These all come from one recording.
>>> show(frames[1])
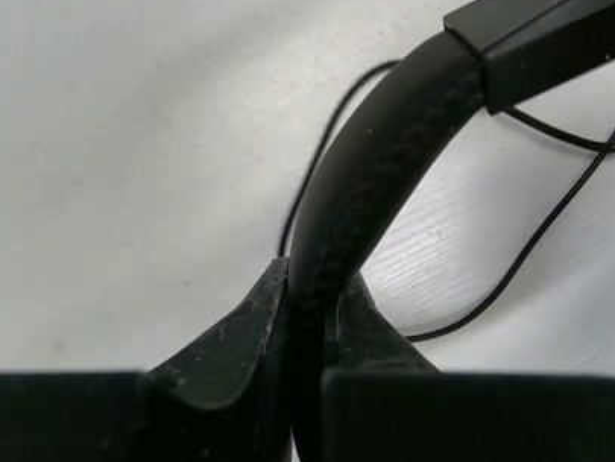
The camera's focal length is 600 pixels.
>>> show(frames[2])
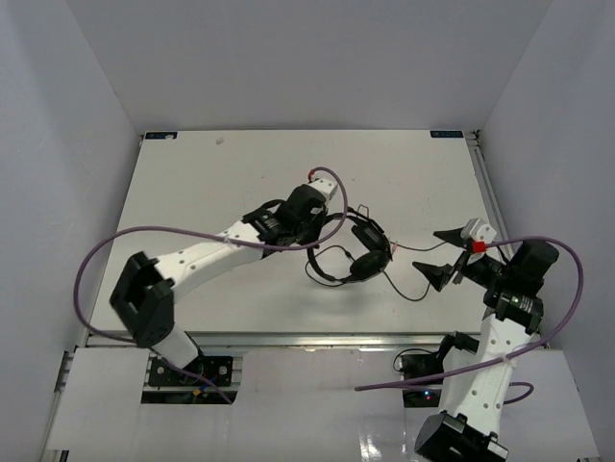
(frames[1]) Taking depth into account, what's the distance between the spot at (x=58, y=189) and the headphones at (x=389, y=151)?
0.22 m.

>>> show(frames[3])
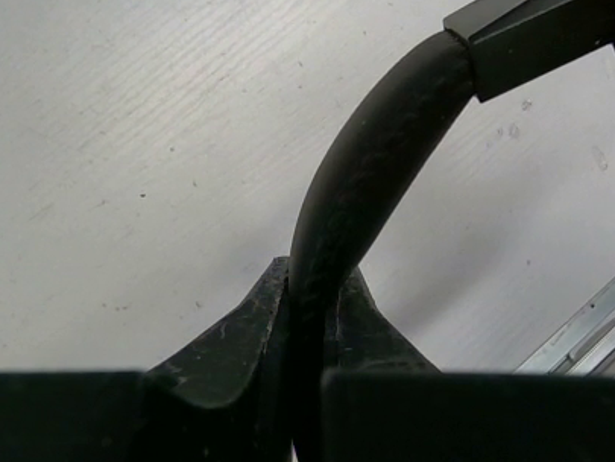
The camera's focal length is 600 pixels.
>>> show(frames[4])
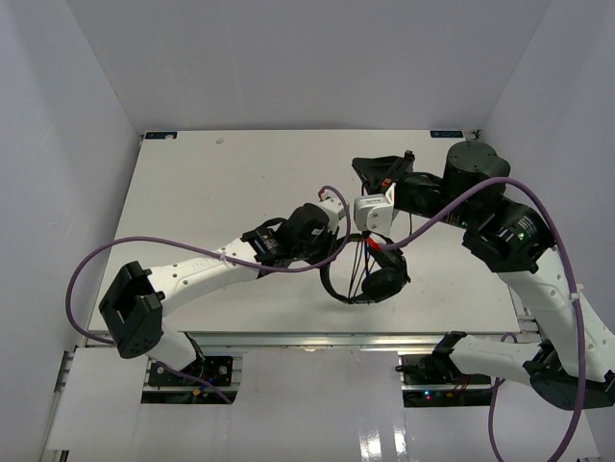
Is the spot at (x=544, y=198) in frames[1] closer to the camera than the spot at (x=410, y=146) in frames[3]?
Nope.

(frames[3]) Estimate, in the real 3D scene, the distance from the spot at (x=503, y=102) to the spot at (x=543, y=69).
0.22 m.

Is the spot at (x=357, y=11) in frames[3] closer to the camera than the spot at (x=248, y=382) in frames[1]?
Nope.

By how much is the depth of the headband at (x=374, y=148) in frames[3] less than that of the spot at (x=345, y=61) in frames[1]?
0.17 m.

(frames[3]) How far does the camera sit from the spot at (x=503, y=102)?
0.30 m.

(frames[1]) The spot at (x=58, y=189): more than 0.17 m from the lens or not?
Yep.

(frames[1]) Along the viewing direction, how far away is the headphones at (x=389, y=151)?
0.10 m.

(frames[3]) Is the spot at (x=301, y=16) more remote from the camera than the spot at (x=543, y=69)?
Yep.

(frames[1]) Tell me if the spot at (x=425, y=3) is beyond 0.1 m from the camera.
Yep.

